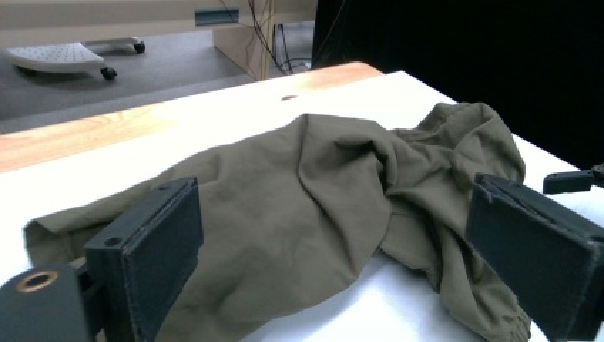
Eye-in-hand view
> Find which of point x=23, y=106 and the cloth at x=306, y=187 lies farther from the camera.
point x=23, y=106
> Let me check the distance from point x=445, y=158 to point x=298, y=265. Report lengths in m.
0.161m
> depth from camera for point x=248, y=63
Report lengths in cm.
170.7cm
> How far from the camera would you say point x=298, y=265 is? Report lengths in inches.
8.0in
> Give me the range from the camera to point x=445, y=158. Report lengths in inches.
10.6in
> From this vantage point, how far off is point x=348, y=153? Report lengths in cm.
25.8cm
